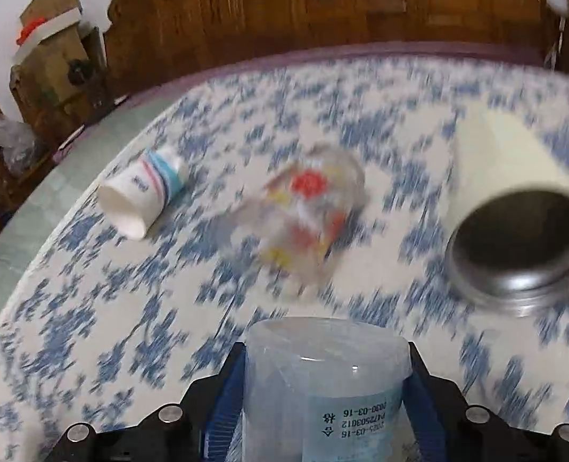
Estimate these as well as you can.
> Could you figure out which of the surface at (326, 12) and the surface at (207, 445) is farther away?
The surface at (326, 12)
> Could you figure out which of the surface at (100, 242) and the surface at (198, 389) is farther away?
The surface at (100, 242)
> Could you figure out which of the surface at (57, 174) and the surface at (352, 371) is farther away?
The surface at (57, 174)
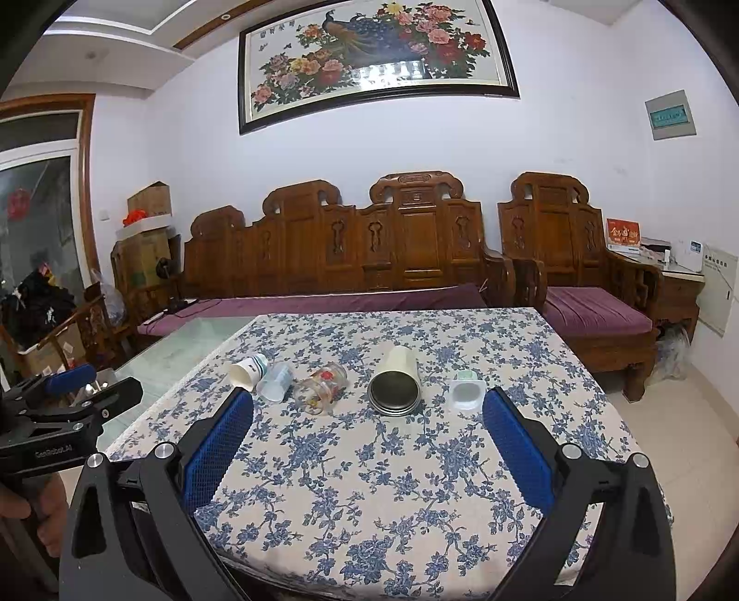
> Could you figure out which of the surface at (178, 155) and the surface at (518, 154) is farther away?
The surface at (178, 155)
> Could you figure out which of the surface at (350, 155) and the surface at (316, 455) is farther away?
The surface at (350, 155)
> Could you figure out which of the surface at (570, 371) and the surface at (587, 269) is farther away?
The surface at (587, 269)
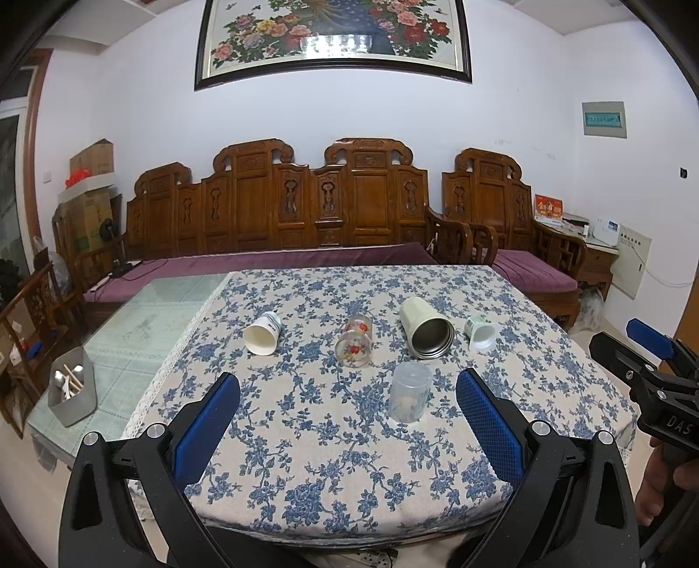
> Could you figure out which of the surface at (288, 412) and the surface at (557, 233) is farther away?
The surface at (557, 233)
